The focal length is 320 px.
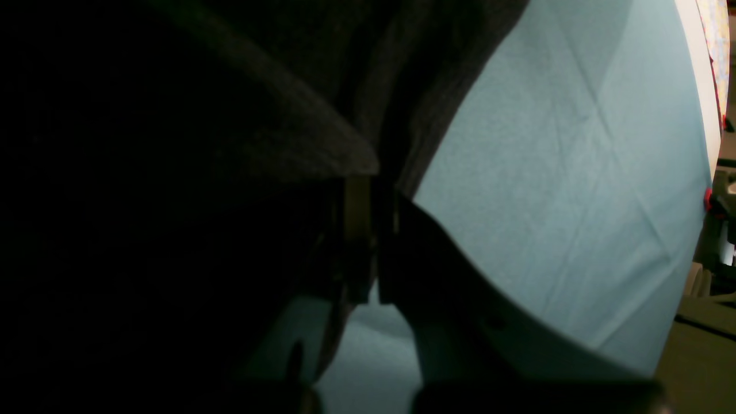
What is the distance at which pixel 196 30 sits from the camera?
9.6 cm

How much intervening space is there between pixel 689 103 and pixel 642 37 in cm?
23.9

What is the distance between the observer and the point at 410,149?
5.92 inches

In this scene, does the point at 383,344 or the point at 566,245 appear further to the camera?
the point at 566,245

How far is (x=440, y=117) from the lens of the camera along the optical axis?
159 millimetres

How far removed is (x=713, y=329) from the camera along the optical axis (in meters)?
1.526

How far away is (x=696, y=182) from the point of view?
56.9cm

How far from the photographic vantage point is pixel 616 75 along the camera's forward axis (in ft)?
1.002

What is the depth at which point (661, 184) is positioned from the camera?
1.462ft

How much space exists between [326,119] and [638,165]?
17.06 inches

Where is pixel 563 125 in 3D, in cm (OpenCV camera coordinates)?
(16.2, -6.9, 26.2)

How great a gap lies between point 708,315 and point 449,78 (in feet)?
7.492

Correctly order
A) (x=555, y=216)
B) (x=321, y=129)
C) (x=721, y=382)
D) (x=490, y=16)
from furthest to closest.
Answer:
(x=721, y=382) → (x=555, y=216) → (x=490, y=16) → (x=321, y=129)

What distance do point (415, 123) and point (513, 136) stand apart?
0.108m

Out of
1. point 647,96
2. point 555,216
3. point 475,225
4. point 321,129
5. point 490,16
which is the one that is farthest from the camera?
point 647,96

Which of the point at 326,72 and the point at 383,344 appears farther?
the point at 383,344

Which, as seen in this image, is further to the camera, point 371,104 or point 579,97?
point 579,97

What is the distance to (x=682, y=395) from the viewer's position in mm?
1470

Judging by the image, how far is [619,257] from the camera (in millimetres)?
395

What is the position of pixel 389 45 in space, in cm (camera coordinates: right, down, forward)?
(0.9, -7.4, 14.4)

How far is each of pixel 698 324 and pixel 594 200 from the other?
2.006 m

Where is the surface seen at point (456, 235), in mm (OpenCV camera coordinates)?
(56, 18, 204)

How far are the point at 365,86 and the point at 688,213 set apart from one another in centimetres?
73.4
